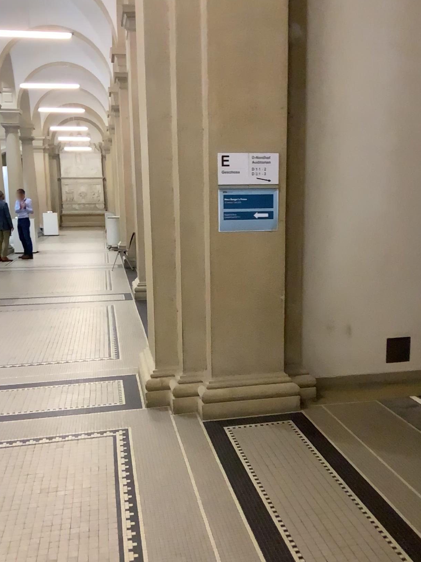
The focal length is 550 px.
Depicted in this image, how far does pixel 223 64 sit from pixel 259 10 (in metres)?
0.41

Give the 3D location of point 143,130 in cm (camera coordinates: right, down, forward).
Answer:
(-48, -106, 394)

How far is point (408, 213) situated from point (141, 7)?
8.13ft

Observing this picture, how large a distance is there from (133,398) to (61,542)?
5.69 ft

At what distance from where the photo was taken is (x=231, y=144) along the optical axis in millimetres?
3646

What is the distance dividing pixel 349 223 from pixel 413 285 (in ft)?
2.50

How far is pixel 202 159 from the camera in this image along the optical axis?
3.76 m

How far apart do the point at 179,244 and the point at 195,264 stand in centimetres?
19

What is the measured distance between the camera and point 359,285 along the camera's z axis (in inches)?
169

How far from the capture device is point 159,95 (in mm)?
3841

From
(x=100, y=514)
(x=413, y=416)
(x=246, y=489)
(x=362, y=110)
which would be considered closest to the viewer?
(x=100, y=514)

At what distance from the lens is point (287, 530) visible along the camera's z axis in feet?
8.18

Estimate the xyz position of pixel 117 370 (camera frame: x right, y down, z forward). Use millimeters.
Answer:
(-812, 786, 4799)

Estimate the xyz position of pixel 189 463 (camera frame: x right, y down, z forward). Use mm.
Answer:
(-119, 1054, 3142)

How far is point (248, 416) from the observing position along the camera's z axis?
3.79m

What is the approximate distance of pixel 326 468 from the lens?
10.0 feet

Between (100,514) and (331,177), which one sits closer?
(100,514)

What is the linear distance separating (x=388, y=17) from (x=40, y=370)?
13.0 ft

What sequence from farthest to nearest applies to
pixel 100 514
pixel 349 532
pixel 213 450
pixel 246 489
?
pixel 213 450 → pixel 246 489 → pixel 100 514 → pixel 349 532

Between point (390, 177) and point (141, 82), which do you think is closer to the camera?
point (141, 82)

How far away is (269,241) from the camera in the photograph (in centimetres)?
377

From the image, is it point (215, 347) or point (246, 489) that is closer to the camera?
point (246, 489)

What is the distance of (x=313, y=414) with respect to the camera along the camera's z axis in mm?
3845
